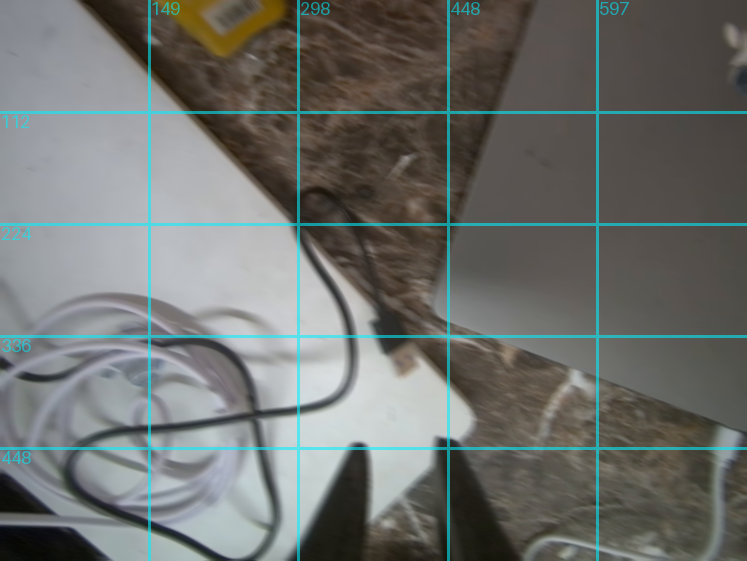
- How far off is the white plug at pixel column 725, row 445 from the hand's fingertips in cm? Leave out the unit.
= 19.3
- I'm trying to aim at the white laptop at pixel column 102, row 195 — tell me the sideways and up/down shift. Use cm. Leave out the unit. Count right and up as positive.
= (-14.7, 5.4)
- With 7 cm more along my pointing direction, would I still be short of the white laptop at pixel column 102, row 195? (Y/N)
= Y
